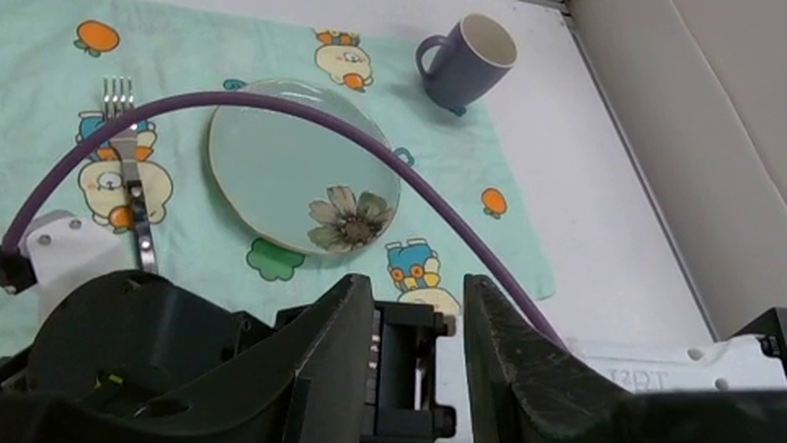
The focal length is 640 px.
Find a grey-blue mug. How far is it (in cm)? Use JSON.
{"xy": [475, 54], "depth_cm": 71.0}
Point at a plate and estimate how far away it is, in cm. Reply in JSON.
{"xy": [301, 185], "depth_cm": 62.3}
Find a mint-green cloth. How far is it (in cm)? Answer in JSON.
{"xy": [33, 62], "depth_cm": 53.7}
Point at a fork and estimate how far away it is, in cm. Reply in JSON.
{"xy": [116, 87], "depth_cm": 56.7}
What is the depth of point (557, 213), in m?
0.821
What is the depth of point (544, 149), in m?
0.866
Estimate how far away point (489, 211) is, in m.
0.753
